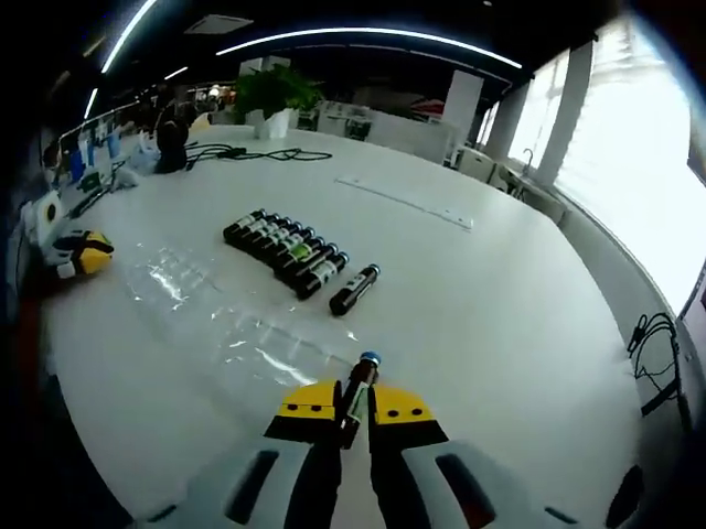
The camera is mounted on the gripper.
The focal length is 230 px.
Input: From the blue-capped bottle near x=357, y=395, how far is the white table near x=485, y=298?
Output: approximately 0.213 meters
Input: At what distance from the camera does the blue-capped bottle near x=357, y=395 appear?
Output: approximately 0.129 meters
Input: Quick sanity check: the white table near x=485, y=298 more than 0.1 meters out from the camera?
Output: yes
